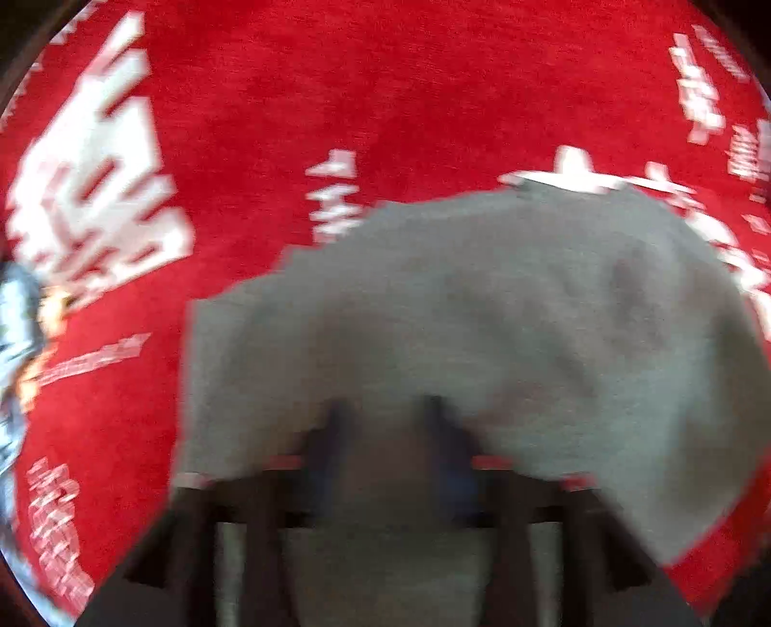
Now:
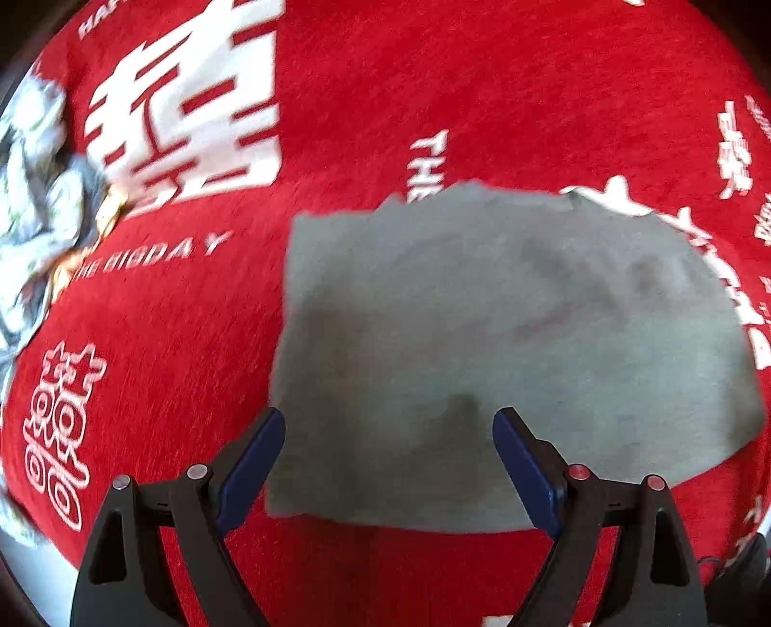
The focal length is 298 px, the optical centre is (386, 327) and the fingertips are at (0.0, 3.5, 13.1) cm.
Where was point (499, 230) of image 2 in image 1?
[421, 266]
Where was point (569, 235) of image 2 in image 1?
[513, 251]
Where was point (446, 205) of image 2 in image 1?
[354, 244]
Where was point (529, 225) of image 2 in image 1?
[460, 249]
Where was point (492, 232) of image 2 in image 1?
[412, 270]
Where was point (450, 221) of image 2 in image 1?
[359, 266]
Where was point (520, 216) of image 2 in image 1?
[447, 237]
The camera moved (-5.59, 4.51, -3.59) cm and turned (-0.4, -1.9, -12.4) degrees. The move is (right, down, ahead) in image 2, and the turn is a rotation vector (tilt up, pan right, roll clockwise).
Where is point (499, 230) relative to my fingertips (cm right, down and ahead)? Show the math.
Match in image 1: (421, 266)
Lens distortion: too large to triangulate
Depth ~ 20.6 cm
Right of the camera ~ 8.6 cm
Down from the camera ~ -7.4 cm
From the fingertips = (right, down, depth) - fingertips = (8.6, -7.4, 20.6) - (0.0, 3.5, 13.1) = (8.6, -10.9, 7.5) cm
Would closing now pinch that exact spot? no
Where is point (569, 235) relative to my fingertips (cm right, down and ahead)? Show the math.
Match in image 1: (513, 251)
Lens distortion: too large to triangulate
Depth ~ 19.4 cm
Right of the camera ~ 14.4 cm
Down from the camera ~ -7.3 cm
From the fingertips = (right, down, depth) - fingertips = (14.4, -7.3, 19.4) - (0.0, 3.5, 13.1) = (14.4, -10.8, 6.3) cm
Would closing now pinch that exact spot? no
